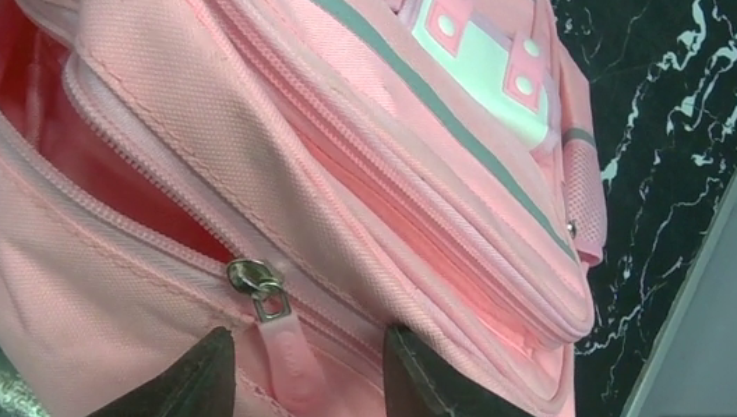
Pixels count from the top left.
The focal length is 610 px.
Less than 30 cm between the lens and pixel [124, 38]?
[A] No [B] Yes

B

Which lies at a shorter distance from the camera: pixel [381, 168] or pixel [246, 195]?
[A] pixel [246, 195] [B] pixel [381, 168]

A

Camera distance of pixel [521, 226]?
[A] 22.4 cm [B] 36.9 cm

A

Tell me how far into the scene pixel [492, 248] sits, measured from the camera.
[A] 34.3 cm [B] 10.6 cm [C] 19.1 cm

C

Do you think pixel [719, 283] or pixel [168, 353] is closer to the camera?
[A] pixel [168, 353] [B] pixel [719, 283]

A

